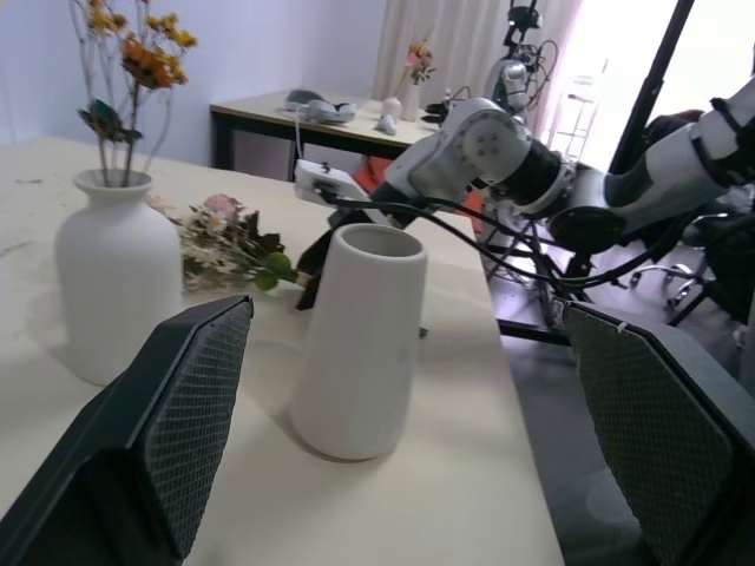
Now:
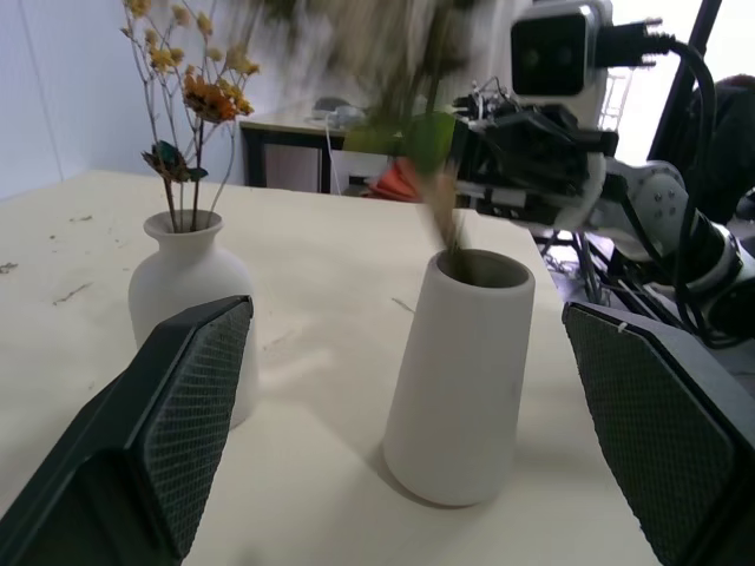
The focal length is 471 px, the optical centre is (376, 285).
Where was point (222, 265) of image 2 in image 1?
[149, 223]
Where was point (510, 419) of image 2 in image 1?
[400, 380]
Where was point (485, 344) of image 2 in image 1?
[377, 307]
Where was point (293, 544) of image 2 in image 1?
hidden
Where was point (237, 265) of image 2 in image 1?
[165, 225]
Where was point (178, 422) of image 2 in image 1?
on the gripper
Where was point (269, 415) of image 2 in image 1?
hidden
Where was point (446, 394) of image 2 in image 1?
[342, 352]
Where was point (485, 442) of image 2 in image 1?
[376, 400]
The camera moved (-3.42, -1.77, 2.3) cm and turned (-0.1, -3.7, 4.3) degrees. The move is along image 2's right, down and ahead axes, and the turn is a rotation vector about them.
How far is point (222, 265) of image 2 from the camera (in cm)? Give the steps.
Same point in image 1: (149, 223)
Lens distortion: small
Corrected for the turn = (149, 223) rotated by (0.1, 3.7, -4.3) degrees = (181, 240)
Parallax in x = 181 - 222 = -41 px
Pixels from centre = 181 - 376 = -195 px
Depth = (focal length · move right - pixels from centre · move ahead) / parallax = (471 · (-3.42) - (-195) · 2.3) / (-41) = (-1610.82 - (-448.5)) / (-41) = -1162.32 / (-41) = 28.3 cm
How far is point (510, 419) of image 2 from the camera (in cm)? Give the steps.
Same point in image 1: (400, 380)
Lens distortion: small
Corrected for the turn = (400, 380) rotated by (0.1, 3.7, -4.3) degrees = (438, 376)
Parallax in x = 438 - 510 = -72 px
Pixels from centre = 438 - 376 = 62 px
Depth = (focal length · move right - pixels from centre · move ahead) / parallax = (471 · (-3.42) - 62 · 2.3) / (-72) = (-1610.82 - 142.6) / (-72) = -1753.42 / (-72) = 24.4 cm
